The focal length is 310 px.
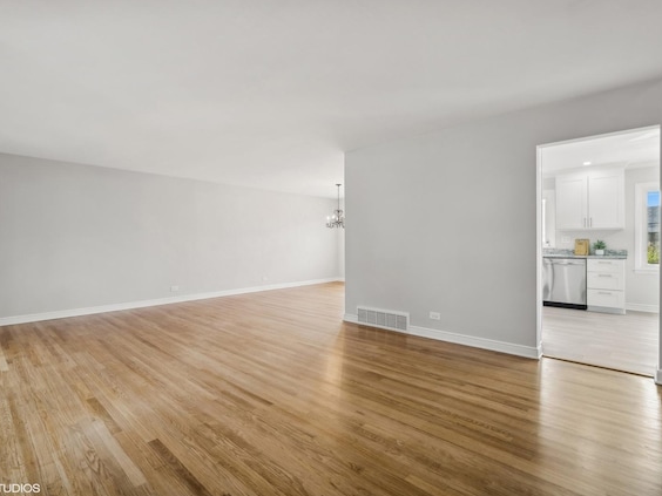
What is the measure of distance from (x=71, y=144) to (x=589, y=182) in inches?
365

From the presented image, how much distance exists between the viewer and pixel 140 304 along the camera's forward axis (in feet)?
21.5

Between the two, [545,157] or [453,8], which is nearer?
[453,8]

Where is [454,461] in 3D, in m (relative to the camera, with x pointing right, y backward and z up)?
(0.74, -1.91, -1.28)

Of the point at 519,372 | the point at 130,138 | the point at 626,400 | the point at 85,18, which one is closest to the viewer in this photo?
the point at 85,18

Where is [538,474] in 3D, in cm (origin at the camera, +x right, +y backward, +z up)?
(116, -181, -127)

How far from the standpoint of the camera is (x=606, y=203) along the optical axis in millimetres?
6200

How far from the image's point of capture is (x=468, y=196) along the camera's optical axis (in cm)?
410

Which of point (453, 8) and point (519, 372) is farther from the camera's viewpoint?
point (519, 372)

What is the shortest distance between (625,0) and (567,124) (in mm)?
1552

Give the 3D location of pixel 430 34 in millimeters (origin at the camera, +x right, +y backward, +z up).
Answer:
(723, -2335, 1569)

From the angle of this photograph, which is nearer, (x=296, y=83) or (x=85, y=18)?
(x=85, y=18)

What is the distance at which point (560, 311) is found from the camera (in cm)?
606

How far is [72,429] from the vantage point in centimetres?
219

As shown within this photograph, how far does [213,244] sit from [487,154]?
638 cm

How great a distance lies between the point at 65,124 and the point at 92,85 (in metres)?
1.50

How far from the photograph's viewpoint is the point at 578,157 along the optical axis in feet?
18.4

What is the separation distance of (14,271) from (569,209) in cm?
1041

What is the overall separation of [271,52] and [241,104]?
3.57 feet

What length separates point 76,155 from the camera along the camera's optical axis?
532cm

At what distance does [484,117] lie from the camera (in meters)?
3.91

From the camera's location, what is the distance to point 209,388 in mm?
2850

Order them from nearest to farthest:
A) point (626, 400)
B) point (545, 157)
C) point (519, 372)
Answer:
point (626, 400), point (519, 372), point (545, 157)
